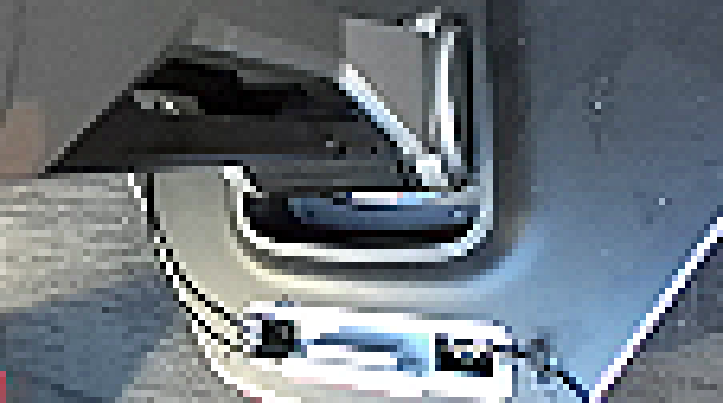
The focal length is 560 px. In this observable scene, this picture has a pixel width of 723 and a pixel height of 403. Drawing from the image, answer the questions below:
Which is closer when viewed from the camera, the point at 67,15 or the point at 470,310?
the point at 67,15

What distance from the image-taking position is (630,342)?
1.283 feet

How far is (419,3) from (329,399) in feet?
1.112

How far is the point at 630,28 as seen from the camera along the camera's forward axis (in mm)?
397

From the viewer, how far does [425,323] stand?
44.2 cm

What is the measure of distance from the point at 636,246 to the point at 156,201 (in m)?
0.419

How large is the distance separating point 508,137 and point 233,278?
0.271 metres

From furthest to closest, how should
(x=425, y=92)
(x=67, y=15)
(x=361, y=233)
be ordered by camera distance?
1. (x=361, y=233)
2. (x=425, y=92)
3. (x=67, y=15)

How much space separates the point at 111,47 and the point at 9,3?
0.129 ft

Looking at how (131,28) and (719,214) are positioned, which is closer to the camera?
(131,28)

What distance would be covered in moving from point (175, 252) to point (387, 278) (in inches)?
8.79

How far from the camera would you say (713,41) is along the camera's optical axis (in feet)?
1.245

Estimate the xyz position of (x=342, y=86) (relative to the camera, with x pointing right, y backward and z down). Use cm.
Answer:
(-1.1, -29.8, -6.1)

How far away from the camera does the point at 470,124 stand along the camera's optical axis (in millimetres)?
406

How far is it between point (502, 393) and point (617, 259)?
0.405 ft

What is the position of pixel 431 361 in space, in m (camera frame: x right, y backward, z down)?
(0.052, -0.442, 0.122)

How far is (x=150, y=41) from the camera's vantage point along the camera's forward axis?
0.532 ft

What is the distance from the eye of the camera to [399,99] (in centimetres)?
32.3

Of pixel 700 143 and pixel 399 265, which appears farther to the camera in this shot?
pixel 399 265

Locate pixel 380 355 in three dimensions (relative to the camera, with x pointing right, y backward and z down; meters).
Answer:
(0.013, -0.431, 0.116)

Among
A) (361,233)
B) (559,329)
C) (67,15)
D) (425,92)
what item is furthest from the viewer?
(361,233)

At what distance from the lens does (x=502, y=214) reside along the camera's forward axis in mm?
425

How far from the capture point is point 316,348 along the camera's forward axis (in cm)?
45.5
